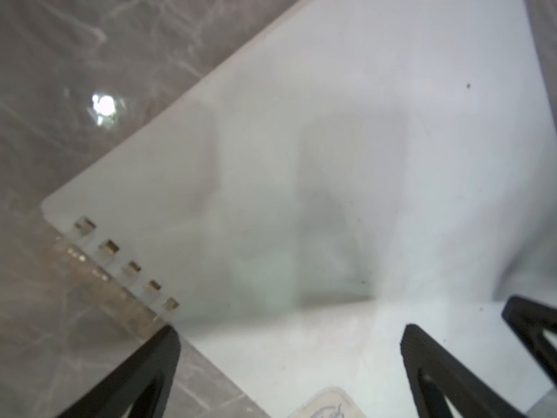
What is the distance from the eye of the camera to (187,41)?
0.079 meters

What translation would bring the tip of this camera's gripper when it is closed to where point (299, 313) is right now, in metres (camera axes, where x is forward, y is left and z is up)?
(0.015, -0.004, 0.003)

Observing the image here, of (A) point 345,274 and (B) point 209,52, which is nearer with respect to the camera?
(B) point 209,52

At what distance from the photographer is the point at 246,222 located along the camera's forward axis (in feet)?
0.315

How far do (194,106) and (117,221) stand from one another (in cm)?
4.8

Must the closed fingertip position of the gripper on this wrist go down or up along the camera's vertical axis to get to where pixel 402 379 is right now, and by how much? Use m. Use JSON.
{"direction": "down", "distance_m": 0.044}

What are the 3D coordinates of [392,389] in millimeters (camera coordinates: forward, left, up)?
(134, -67, -99)

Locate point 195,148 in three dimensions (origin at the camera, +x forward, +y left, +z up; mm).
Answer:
(87, 30, 21)

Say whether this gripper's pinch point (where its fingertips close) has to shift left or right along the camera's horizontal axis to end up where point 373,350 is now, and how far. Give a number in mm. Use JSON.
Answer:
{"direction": "right", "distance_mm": 45}

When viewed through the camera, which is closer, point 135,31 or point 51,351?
point 135,31

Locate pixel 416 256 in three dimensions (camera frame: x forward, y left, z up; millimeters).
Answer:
(110, -67, -22)

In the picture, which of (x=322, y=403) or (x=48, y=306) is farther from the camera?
(x=322, y=403)

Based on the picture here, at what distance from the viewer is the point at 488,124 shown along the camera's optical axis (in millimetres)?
100

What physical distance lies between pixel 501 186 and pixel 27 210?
7.69 inches

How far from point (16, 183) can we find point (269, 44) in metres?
0.095

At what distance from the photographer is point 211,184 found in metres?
0.091

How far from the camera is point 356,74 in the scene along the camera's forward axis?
8.8 cm

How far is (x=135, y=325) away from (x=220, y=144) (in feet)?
0.252

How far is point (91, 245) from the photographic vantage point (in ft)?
0.295

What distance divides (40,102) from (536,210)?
0.709 feet

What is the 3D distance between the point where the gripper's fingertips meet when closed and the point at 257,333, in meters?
0.021

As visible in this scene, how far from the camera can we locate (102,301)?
3.78 inches

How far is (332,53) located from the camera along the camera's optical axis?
0.085 meters

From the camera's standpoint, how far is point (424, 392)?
0.083 meters

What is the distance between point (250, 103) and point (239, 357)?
0.344 ft

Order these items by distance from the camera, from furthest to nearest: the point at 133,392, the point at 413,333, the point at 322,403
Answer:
1. the point at 322,403
2. the point at 413,333
3. the point at 133,392

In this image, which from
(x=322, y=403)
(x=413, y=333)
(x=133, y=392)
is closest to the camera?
(x=133, y=392)
